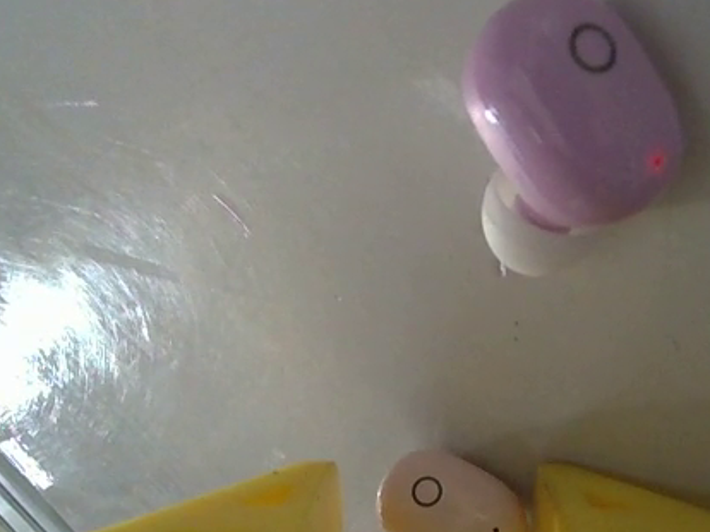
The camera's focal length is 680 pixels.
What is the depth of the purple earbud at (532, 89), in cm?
5.7
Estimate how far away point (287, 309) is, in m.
0.10
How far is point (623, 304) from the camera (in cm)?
7.3
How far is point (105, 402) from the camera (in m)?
0.16
